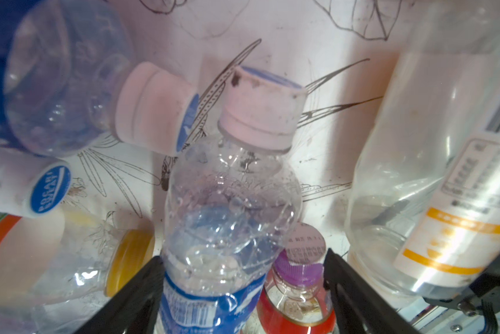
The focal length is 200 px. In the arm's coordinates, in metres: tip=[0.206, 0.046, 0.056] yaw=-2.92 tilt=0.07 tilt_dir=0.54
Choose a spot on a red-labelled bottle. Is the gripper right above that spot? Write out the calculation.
Red-labelled bottle: pixel (294, 309)
Going straight down, the gripper lands at: (251, 194)
Error right in the picture ~ 0.030 m
Error up in the picture ~ -0.049 m
Picture right, in the arm's axes = (cos(yaw), sin(yaw)) = (cos(-2.92), sin(-2.92)) = (-0.976, -0.220)
Picture up, in the arm's axes = (-sin(yaw), cos(yaw)) = (0.220, -0.976)
Move = error right * picture right + error up * picture up = 0.030 * (-0.976, -0.220) + (-0.049) * (0.220, -0.976) = (-0.040, 0.041) m
Target = tip + move = (0.206, 0.046) + (-0.040, 0.041) = (0.166, 0.087) m
Distance to move = sqrt((-0.040)**2 + 0.041**2) = 0.057 m
Lined up (within 0.02 m)? 0.057 >= 0.02, so no
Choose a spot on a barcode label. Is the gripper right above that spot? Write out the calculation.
Barcode label: pixel (192, 313)
Going straight down, the gripper lands at: (251, 194)
Error right in the picture ~ -0.025 m
Error up in the picture ~ -0.020 m
Picture right, in the arm's axes = (cos(yaw), sin(yaw)) = (cos(-2.92), sin(-2.92)) = (-0.976, -0.220)
Picture up, in the arm's axes = (-sin(yaw), cos(yaw)) = (0.220, -0.976)
Move = error right * picture right + error up * picture up = -0.025 * (-0.976, -0.220) + (-0.020) * (0.220, -0.976) = (0.020, 0.025) m
Target = tip + move = (0.206, 0.046) + (0.020, 0.025) = (0.226, 0.071) m
Distance to move = sqrt(0.020**2 + 0.025**2) = 0.032 m
Lined up (within 0.02 m)? 0.032 >= 0.02, so no
